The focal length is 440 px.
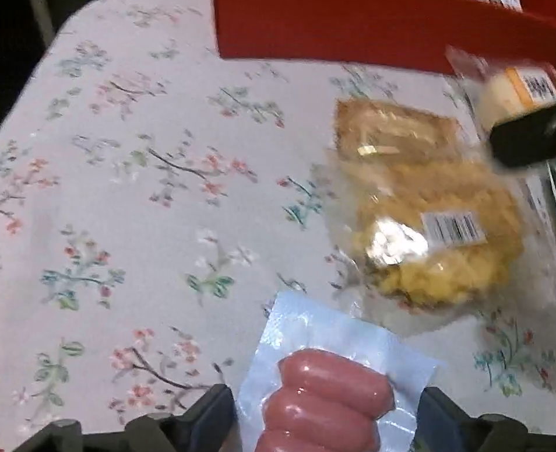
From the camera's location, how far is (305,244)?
8.24 inches

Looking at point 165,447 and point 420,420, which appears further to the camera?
point 420,420

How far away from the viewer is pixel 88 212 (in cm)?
22.2

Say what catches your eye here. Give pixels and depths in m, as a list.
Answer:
- gold packet [394,134]: 0.240 m
- floral desk [118,214]: 0.220 m
- sausage pack [326,420]: 0.129 m

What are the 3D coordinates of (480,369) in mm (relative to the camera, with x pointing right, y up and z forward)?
(92, -63, 174)

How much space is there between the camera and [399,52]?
28.2cm

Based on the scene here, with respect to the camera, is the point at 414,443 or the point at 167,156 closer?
the point at 414,443

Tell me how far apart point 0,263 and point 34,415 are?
8.7 cm

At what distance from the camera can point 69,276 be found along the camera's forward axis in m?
0.200

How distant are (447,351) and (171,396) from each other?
123 mm

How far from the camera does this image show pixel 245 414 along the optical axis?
0.140 meters

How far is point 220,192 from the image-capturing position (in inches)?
8.95

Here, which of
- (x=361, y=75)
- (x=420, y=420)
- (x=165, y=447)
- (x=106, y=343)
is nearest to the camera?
(x=165, y=447)

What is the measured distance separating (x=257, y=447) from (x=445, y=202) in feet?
0.433

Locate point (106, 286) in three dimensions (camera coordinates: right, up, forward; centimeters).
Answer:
(-8.3, -2.7, 19.7)

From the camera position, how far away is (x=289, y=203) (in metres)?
0.223

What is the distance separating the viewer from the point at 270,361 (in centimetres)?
14.7

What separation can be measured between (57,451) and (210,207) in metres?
0.157
